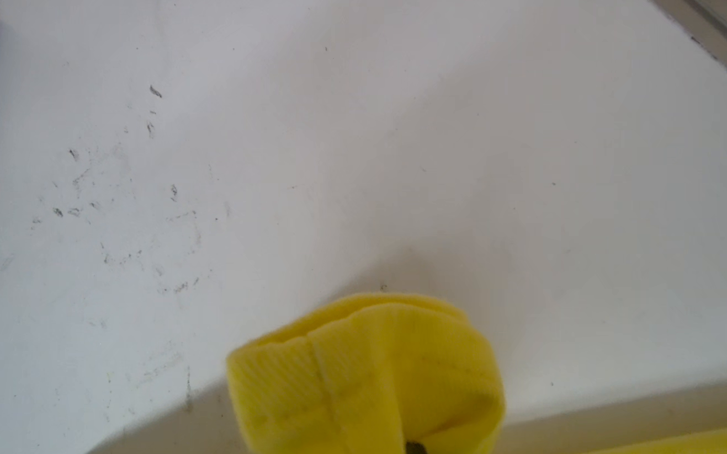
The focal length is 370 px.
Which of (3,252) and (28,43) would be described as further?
(28,43)

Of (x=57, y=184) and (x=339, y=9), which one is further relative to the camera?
(x=57, y=184)

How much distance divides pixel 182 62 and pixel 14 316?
0.19 m

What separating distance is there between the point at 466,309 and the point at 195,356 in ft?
0.47

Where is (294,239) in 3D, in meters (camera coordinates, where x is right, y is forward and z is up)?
(-0.035, 0.195, -0.007)

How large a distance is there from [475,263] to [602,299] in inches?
2.07

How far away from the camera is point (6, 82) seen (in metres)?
0.30

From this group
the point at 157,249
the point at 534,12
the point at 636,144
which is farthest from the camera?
the point at 157,249

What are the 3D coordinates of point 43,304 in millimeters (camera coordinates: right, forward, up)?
(-200, 234, -46)

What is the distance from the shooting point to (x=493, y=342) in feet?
0.51

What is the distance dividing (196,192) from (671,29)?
247 mm

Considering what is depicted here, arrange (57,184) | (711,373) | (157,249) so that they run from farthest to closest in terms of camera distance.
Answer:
(57,184)
(157,249)
(711,373)

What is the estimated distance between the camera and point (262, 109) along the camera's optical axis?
0.724 feet

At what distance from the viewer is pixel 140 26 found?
267 mm

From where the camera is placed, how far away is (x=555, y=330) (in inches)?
5.96

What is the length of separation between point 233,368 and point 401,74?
0.17 meters

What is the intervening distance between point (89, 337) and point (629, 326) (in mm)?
280

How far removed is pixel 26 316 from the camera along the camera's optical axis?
23.6cm

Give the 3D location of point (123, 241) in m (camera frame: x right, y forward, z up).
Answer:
(-0.144, 0.227, -0.009)

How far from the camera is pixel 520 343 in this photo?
15.4 centimetres

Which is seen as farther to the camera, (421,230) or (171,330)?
(171,330)

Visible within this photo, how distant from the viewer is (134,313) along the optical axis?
0.21m

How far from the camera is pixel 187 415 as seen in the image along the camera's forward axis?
0.616 feet
